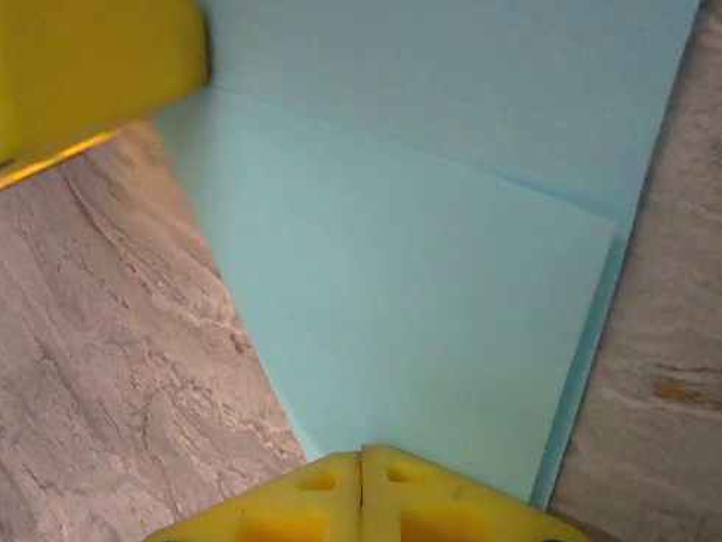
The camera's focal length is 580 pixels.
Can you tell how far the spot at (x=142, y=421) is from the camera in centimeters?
14.2 centimeters or so.

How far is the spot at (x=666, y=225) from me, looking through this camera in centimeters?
Maybe 6.1 centimeters.

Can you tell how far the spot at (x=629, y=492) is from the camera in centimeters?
Around 7.0 centimeters.

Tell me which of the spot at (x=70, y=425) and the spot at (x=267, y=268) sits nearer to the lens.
Pretty sure it's the spot at (x=267, y=268).

